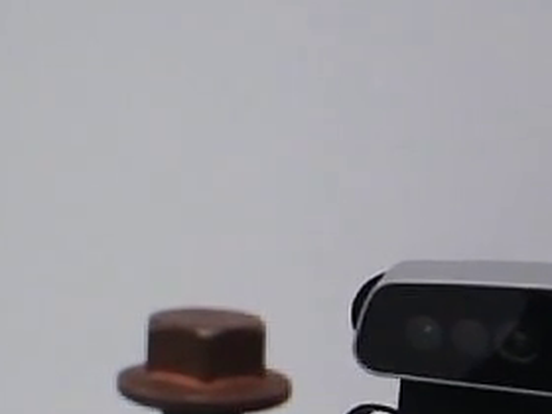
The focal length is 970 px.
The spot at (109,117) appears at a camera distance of 0.714 meters.
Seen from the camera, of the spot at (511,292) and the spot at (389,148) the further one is the spot at (389,148).
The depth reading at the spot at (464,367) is 0.221 meters.
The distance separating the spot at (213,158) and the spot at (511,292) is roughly 0.502 meters.
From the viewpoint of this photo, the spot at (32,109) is 0.724 meters away.
